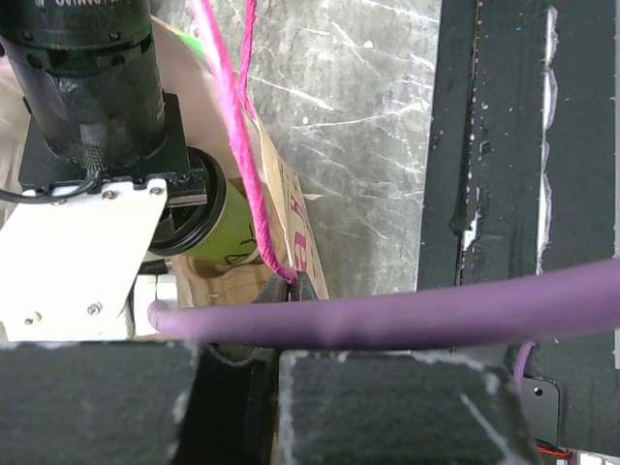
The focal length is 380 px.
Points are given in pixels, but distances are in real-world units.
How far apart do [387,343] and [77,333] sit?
0.123 meters

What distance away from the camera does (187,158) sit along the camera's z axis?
195 millimetres

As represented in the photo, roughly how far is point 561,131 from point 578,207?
0.235 ft

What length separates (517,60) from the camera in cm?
36.1

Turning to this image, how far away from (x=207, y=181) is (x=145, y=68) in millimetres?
112

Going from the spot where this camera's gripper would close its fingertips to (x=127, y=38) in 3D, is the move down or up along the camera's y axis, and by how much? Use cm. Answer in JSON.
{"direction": "up", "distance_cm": 9.3}

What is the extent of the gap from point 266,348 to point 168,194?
131 millimetres

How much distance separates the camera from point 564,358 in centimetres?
31.0

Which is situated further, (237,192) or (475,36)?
(475,36)

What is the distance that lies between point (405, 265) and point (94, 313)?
0.941 feet

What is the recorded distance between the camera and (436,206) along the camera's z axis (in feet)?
1.206

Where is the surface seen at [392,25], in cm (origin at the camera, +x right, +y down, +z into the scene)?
(9.1, -22.7, 40.9)

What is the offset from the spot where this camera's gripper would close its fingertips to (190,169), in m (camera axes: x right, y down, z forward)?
(-0.054, -0.051, 0.042)

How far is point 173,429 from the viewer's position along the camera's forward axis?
32 mm

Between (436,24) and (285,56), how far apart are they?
0.556ft

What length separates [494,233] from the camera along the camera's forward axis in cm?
34.5

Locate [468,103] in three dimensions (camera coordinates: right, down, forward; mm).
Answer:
(158, -130, 372)

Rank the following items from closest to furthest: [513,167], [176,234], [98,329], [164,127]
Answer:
[98,329]
[164,127]
[176,234]
[513,167]

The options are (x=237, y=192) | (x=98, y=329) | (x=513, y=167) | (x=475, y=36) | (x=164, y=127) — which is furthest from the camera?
(x=475, y=36)

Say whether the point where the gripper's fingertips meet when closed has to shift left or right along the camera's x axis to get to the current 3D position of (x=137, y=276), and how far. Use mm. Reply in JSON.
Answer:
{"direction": "left", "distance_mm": 60}

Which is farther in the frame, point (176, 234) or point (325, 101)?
point (325, 101)

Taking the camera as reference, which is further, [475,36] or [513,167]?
[475,36]

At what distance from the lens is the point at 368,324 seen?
65 millimetres

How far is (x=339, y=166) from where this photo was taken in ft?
1.320

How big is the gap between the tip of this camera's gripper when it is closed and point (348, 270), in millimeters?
238

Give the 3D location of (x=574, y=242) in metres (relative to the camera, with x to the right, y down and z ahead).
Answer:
(0.228, 0.007, 0.322)

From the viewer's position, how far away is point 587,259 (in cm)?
31.7
